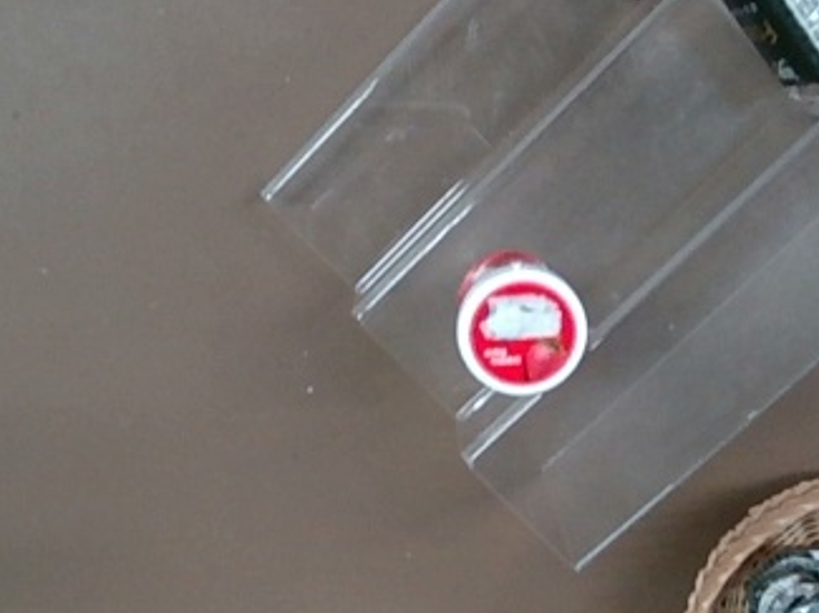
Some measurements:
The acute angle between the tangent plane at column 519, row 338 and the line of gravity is 88°.
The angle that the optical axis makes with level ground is 81°.
